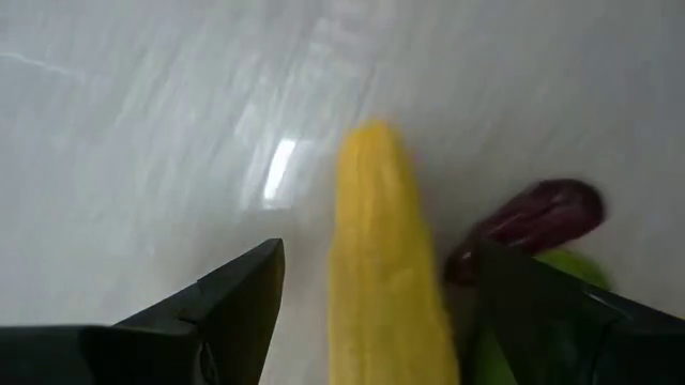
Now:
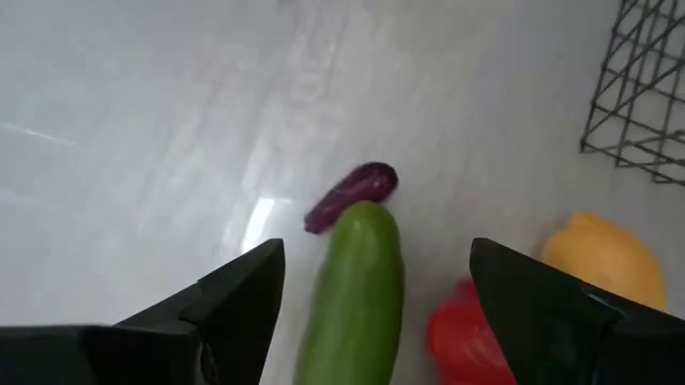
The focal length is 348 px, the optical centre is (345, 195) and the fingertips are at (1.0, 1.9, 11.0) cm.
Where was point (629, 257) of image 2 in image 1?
out of view
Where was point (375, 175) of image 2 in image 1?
[577, 204]
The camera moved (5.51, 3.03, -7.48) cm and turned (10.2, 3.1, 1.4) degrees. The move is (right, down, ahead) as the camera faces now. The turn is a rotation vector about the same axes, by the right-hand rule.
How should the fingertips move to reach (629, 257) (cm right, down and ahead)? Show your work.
Same point in image 1: out of view, so can't triangulate
Depth by eye ≈ 16.3 cm
Right of the camera ≈ 13.5 cm
Down from the camera ≈ 2.9 cm
From the fingertips = (right, down, depth) - fingertips = (13.5, 2.9, 16.3) - (1.0, 1.9, 11.0) = (12.5, 1.0, 5.3) cm
Would closing now pinch that exact spot? no
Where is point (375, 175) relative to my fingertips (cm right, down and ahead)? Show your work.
Same point in image 1: (577, 204)
Lens distortion: small
Without the rotation = (577, 204) rotated by (-10.2, -3.1, -1.4) degrees = (556, 260)
Disparity in x = 556 - 375 = 181 px
Pixels from centre = 556 - 345 = 211 px
Depth = (focal length * move right - pixels from centre * move ahead) / disparity = (348 * 5.51 - 211 * (-7.48)) / 181 = (1917.48 - (-1578.28)) / 181 = 3495.76 / 181 = 19.3 cm
Right of the camera = (x - centre x) * depth / focal length = (375 - 345) * 19.3 / 348 = 1.7 cm
Down from the camera = (y - centre y) * depth / focal length = (175 - 195) * 19.3 / 348 = -1.1 cm
From the fingertips = (right, down, depth) - fingertips = (1.7, -1.1, 19.3) - (1.0, 1.9, 11.0) = (0.7, -3.0, 8.3) cm
Would closing now pinch that exact spot? no
